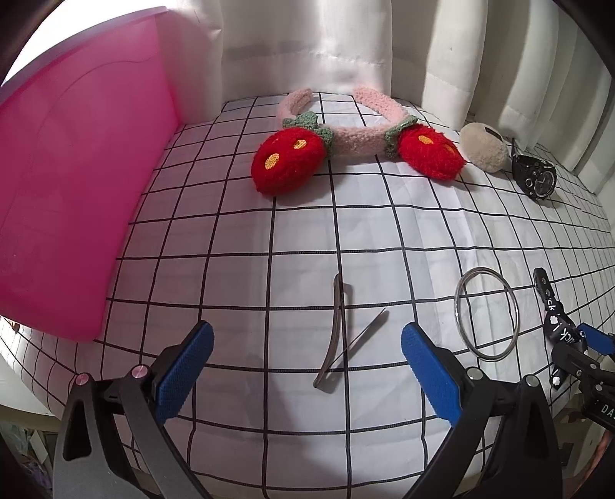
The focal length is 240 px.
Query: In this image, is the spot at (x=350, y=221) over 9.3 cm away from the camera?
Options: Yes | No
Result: Yes
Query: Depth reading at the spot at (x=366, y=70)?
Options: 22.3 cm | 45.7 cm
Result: 22.3 cm
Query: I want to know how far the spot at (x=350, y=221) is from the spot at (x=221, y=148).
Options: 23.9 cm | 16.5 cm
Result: 16.5 cm
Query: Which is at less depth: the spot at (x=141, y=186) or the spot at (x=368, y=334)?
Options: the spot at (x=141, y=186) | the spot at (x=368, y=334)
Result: the spot at (x=368, y=334)
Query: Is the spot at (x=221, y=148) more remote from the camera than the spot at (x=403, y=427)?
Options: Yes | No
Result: Yes
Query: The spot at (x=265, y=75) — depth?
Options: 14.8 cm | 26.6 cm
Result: 26.6 cm
